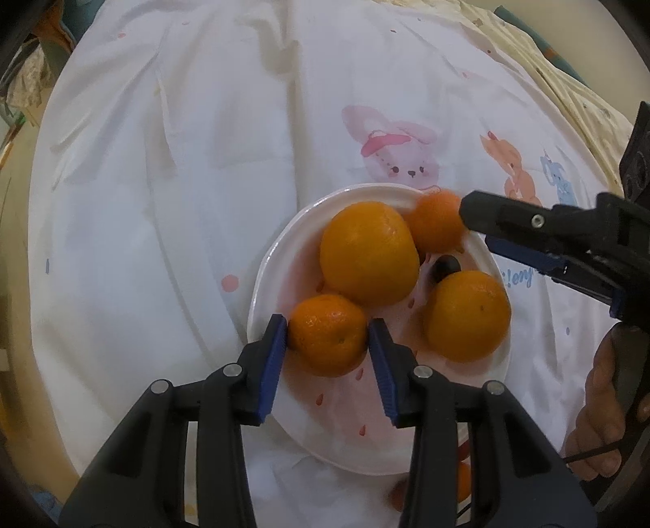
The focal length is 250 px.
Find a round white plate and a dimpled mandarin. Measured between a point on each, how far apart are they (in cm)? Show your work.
Round white plate: at (264, 293), depth ≈ 13.0 cm
Dimpled mandarin: at (328, 339), depth ≈ 11.0 cm
Gap across the image ≈ 3.9 cm
Depth gap = 13.0 - 11.0 = 2.0 cm
Total distance = √(gap across the image² + depth gap²) = √(3.9² + 2.0²) = 4.4 cm
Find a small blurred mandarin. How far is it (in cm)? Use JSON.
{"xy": [434, 221], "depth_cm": 14.3}
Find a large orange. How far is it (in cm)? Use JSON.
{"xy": [367, 253], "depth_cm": 12.2}
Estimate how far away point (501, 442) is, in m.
0.042
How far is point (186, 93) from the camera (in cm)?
15.3
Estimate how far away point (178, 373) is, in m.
0.112
